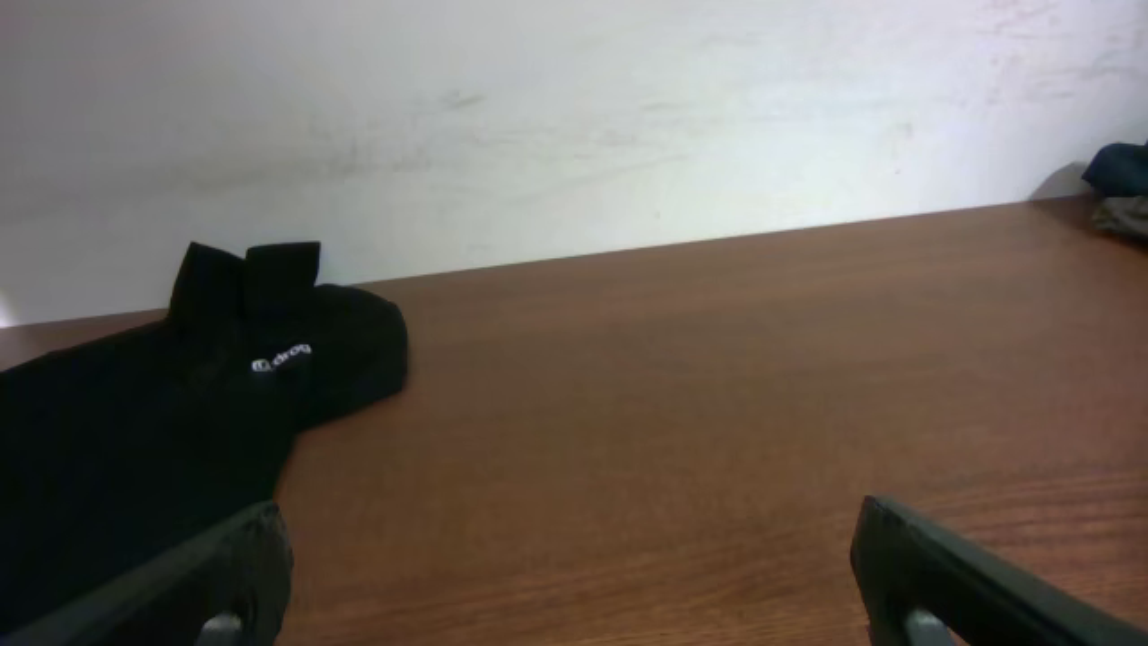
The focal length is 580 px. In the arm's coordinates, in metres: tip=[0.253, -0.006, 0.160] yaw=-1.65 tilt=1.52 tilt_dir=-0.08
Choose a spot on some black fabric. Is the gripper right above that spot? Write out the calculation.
Black fabric: pixel (149, 431)
Going straight down, the gripper lands: below the image
Error right in the image ≈ -0.312 m
Error up in the image ≈ 0.249 m
Image right, in the arm's axes = (cos(yaw), sin(yaw)) = (cos(-1.65), sin(-1.65)) = (-0.079, -0.997)
Image up, in the arm's axes = (-sin(yaw), cos(yaw)) = (0.997, -0.079)
Move = error right × image right + error up × image up = -0.312 × (-0.079, -0.997) + 0.249 × (0.997, -0.079) = (0.273, 0.291) m
Goal = tip + move = (0.253, -0.006) + (0.273, 0.291) = (0.526, 0.285) m
Length of the move = √(0.273² + 0.291²) = 0.399 m
Lined up (within 0.02 m)? 0.399 ≥ 0.02, so no
